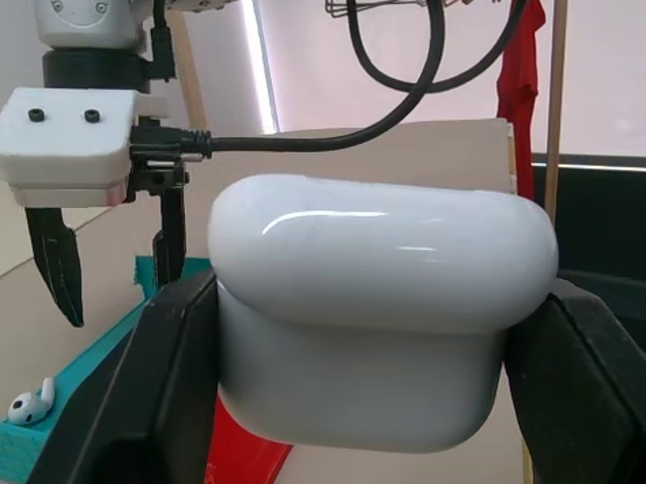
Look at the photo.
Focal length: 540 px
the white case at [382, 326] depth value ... 8.0 centimetres
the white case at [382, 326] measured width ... 4.5 centimetres
